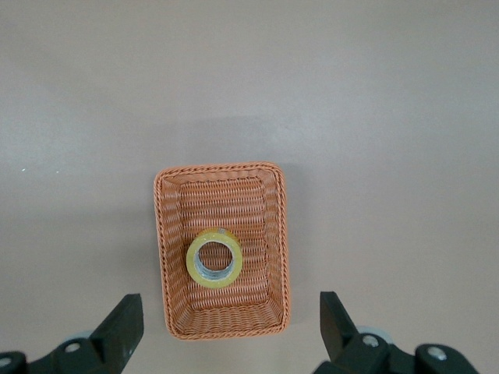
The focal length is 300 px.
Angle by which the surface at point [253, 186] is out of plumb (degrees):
86 degrees
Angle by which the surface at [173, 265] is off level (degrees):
67 degrees
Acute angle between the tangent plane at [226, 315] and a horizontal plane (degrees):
64 degrees
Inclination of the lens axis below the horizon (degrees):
85 degrees
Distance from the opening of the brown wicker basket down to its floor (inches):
2.2 inches
